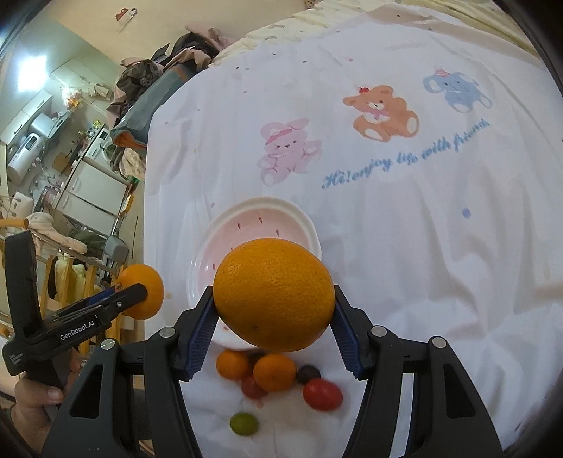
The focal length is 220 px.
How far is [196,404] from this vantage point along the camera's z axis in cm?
21.7

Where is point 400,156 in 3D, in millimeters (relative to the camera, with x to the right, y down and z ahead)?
(159, -97, 225)

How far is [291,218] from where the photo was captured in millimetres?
266

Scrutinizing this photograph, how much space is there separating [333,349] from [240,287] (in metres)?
0.151

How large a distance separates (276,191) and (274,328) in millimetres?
246

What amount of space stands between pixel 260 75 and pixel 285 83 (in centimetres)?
11.3

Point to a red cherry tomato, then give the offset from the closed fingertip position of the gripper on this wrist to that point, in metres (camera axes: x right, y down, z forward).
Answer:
(321, 394), offset (0.042, 0.105, 0.021)

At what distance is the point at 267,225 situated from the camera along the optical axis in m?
0.296

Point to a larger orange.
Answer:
(274, 294)

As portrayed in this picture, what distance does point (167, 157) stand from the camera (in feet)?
1.486

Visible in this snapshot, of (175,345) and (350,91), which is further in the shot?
(350,91)

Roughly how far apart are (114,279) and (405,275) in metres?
1.666

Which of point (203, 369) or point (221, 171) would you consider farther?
point (221, 171)

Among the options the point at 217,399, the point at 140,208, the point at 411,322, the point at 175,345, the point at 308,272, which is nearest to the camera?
the point at 175,345

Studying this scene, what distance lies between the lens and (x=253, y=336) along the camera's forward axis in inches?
3.67

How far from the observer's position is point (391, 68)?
275 mm

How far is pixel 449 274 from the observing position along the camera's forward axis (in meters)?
0.153

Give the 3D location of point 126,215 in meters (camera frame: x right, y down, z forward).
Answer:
(-1.623, -0.211, 2.014)

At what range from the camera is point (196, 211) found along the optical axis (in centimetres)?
37.7
